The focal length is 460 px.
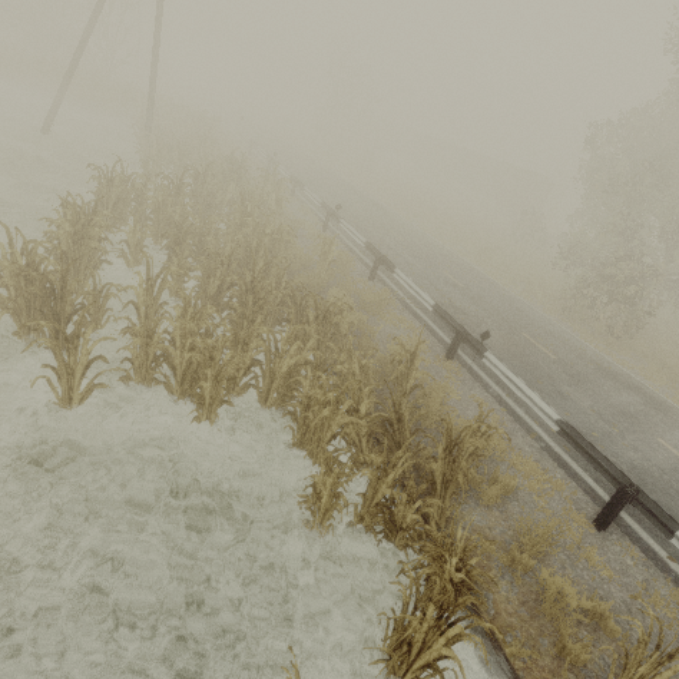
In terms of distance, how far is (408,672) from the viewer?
14.7 feet

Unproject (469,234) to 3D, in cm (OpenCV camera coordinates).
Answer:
(880, -709, 3056)

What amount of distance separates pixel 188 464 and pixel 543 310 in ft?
55.2

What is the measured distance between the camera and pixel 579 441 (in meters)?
7.99

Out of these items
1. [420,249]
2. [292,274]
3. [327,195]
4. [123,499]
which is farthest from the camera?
[327,195]

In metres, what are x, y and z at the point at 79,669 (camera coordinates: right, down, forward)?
(-2.36, 3.02, 4.27)

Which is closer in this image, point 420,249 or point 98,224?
point 98,224

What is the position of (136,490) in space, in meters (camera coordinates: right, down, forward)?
(-2.63, 1.98, 6.12)

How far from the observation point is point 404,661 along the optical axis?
4619mm

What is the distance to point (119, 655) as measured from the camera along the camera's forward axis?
4452 mm

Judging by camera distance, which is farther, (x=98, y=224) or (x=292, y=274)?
(x=292, y=274)

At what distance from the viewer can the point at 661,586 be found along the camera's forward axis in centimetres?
649

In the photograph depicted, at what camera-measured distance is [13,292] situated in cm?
803

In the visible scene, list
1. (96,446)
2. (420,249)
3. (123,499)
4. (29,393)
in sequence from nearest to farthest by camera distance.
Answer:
(123,499) → (96,446) → (29,393) → (420,249)

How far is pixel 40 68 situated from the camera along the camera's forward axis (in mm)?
28601

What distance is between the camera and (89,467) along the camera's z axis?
622 centimetres

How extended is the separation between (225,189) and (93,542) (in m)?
12.9

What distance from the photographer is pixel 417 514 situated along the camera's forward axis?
18.5 feet

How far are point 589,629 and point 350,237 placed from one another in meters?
15.9

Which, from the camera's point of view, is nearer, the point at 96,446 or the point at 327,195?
the point at 96,446

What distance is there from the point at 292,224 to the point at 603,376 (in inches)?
454
